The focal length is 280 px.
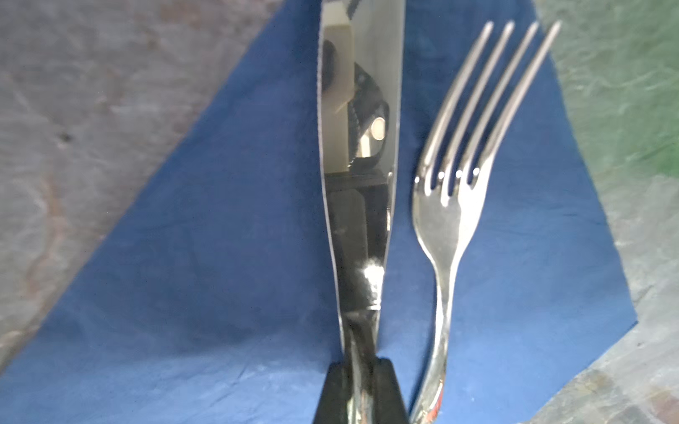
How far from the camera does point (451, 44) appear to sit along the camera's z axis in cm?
6.3

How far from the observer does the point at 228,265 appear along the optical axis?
0.248 feet

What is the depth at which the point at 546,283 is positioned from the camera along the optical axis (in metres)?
0.107

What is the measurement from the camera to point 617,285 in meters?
0.119

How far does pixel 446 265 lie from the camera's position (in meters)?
0.089

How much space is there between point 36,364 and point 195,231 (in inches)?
2.18

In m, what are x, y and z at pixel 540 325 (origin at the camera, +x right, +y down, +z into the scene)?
(0.088, 0.047, 0.119)

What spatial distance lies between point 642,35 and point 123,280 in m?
0.148

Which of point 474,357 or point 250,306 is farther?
point 474,357

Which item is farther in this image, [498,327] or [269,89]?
[498,327]

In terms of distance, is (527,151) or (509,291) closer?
(527,151)

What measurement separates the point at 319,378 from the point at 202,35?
10.1 centimetres

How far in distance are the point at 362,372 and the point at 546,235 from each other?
0.077 m

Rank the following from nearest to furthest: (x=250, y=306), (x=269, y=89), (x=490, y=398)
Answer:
(x=269, y=89)
(x=250, y=306)
(x=490, y=398)

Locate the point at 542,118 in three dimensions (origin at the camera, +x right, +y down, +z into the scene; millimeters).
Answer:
(57, -24, 76)

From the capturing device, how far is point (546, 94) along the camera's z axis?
0.241 feet

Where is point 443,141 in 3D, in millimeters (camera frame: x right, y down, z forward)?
(27, -17, 73)

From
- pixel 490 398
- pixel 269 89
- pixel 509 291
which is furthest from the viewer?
pixel 490 398

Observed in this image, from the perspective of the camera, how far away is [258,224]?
0.072m

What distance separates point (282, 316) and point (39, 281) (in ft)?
0.188

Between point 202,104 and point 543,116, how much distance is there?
0.283 ft

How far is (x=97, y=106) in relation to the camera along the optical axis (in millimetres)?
57

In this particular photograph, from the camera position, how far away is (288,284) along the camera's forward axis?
0.082 metres
